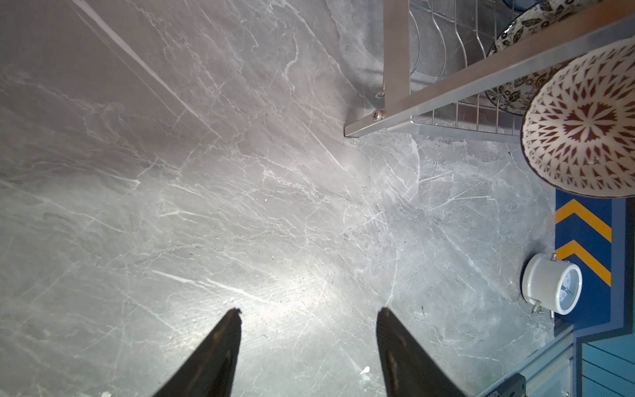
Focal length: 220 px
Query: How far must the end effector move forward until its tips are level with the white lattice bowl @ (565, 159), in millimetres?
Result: 145 millimetres or so.
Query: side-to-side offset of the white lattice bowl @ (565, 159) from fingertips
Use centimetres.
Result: About 24.8 centimetres right, I think.
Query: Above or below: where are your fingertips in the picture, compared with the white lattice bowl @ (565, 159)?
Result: In the picture, the fingertips are below the white lattice bowl @ (565, 159).
